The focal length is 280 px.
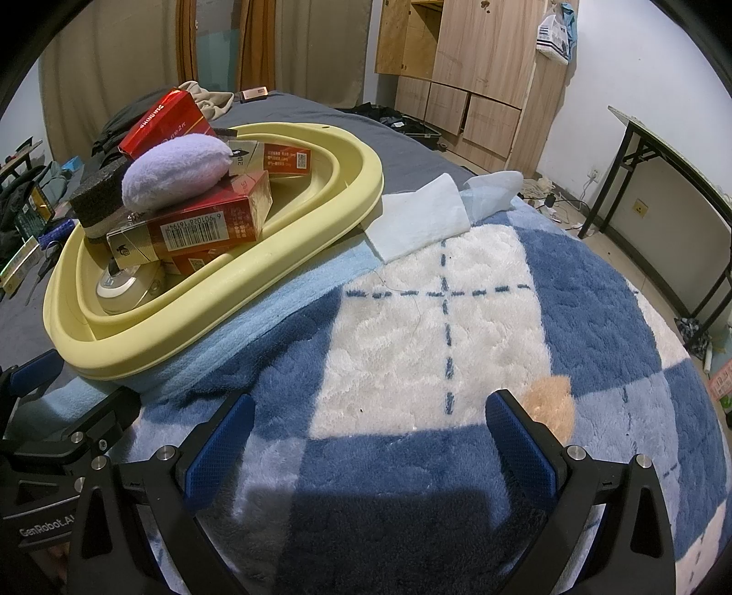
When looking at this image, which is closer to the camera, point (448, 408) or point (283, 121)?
point (448, 408)

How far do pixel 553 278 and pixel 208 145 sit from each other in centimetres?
20.8

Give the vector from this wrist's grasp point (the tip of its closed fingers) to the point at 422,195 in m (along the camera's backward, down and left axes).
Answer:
(-0.033, -0.112, -0.036)

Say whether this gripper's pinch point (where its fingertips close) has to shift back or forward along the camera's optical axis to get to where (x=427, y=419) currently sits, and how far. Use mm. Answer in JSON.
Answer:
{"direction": "back", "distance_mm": 39}

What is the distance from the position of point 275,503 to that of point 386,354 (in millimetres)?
68

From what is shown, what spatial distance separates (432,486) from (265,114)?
533 mm

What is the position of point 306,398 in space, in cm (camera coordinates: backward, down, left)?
(-9.4, 2.9, 2.0)

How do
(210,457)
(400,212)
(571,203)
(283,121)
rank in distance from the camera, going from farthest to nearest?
1. (571,203)
2. (283,121)
3. (400,212)
4. (210,457)

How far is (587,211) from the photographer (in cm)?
116.8

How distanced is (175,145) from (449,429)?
0.611 ft

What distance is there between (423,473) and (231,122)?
1.763 ft

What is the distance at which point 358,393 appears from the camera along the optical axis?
0.097m

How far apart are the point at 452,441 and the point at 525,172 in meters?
1.870

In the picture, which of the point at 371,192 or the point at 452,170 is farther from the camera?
the point at 452,170

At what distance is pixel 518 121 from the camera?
1.051 m

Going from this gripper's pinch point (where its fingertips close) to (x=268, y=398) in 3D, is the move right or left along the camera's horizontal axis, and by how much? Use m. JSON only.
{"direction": "left", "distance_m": 0.036}

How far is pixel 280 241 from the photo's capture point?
0.121 m

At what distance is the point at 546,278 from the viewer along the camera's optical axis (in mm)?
132

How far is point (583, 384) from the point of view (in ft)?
0.292

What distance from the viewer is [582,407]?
0.266 ft

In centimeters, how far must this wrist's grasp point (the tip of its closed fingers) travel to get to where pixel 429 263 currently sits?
7.2

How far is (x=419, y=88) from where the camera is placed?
4.636 feet

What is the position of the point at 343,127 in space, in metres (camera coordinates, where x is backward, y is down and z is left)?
(-0.302, -0.246, 0.025)

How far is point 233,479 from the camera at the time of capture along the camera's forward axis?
76mm

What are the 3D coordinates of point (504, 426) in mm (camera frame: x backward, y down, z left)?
(-74, 35, -44)

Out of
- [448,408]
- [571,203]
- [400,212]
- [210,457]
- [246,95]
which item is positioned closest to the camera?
[210,457]

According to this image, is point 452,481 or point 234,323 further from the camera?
point 234,323
